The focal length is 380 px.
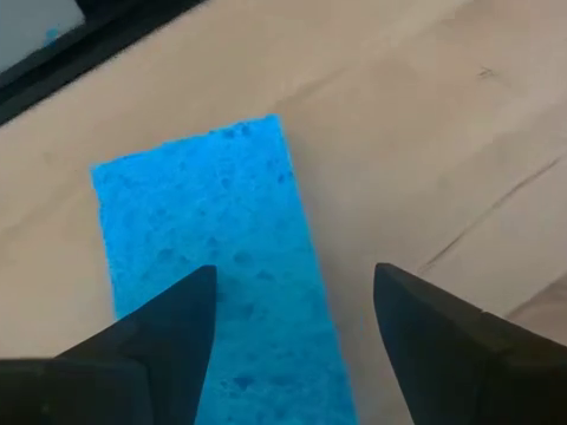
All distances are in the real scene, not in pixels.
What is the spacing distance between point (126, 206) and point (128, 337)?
5.9cm

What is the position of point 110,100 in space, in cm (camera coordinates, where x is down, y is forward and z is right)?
(-4.1, 13.7, -6.4)

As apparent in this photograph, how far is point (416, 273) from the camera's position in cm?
12.4

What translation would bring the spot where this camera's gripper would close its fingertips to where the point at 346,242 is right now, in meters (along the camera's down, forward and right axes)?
(-0.009, 0.017, 0.016)

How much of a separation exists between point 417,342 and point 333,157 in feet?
0.225

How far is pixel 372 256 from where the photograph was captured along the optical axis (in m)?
0.125

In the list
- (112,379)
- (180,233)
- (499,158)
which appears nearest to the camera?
(112,379)

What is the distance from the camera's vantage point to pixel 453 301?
81 millimetres

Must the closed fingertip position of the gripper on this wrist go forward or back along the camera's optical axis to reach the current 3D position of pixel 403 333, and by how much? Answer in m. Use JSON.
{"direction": "back", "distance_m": 0.021}

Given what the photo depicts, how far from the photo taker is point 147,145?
0.437 feet

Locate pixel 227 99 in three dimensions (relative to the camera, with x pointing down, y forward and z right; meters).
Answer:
(-0.040, 0.136, -0.020)

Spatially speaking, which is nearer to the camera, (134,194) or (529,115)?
(134,194)

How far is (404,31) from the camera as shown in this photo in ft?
0.463

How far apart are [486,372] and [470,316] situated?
13 millimetres

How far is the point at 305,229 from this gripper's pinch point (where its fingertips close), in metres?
0.015

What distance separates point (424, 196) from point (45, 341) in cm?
13.4

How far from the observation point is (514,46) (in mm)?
139

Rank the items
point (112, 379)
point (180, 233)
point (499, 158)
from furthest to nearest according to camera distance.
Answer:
1. point (499, 158)
2. point (180, 233)
3. point (112, 379)

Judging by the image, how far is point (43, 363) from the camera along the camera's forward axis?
0.033 metres

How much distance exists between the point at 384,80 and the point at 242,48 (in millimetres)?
53

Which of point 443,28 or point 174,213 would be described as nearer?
point 174,213

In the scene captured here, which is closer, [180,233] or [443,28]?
[180,233]

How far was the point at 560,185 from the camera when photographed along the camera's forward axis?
0.425 feet

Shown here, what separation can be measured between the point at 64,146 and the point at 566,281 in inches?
6.86

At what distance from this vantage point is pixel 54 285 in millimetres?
124

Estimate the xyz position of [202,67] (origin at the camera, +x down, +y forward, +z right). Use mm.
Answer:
(-53, 139, -30)

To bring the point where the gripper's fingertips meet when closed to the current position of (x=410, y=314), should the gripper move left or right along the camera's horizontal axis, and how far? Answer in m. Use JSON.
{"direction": "right", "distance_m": 0.023}
